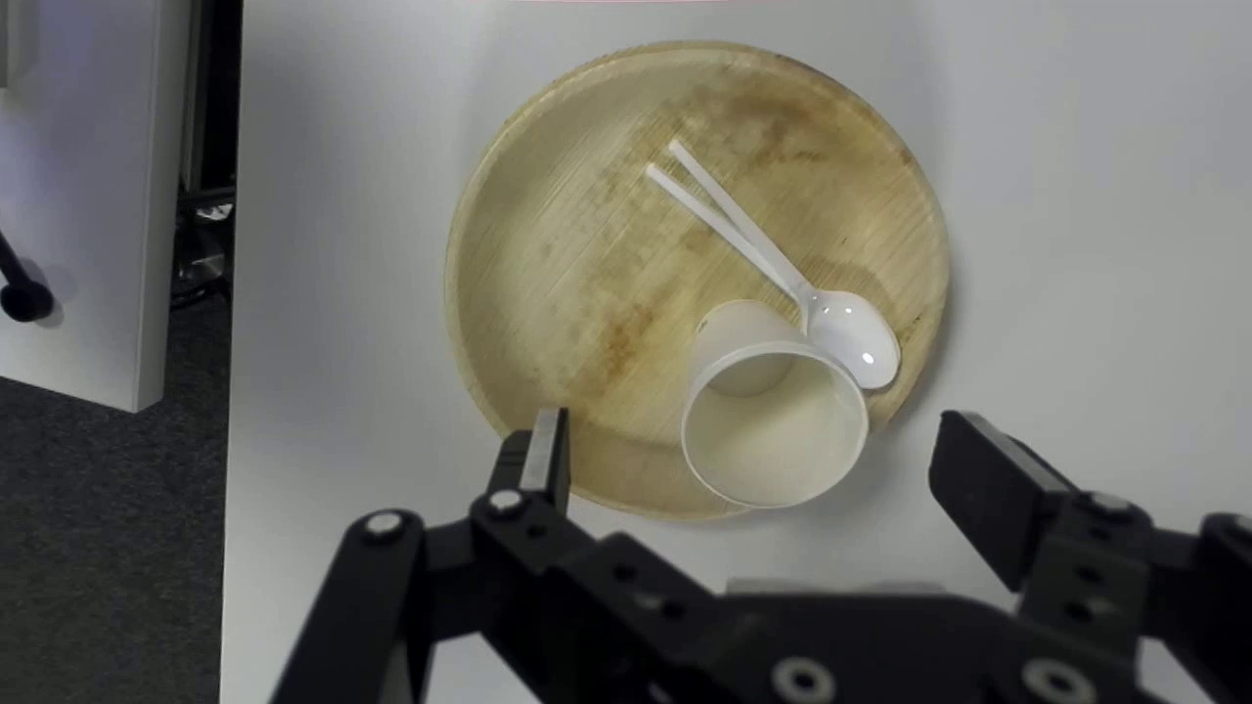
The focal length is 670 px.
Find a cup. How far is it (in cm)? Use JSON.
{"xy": [776, 417], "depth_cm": 35.0}
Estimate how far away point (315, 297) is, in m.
0.40
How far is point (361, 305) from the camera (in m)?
0.40
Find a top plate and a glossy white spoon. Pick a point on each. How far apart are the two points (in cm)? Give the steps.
Top plate: at (589, 272), depth ≈ 35.7 cm
Glossy white spoon: at (841, 319), depth ≈ 34.2 cm
Offset in the image plane ≈ 13.2 cm
Depth offset = 35.7 − 34.2 = 1.5 cm
Distance = √(offset in the image plane² + depth offset²) = √(13.2² + 1.5²) = 13.3 cm
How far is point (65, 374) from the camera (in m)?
0.41
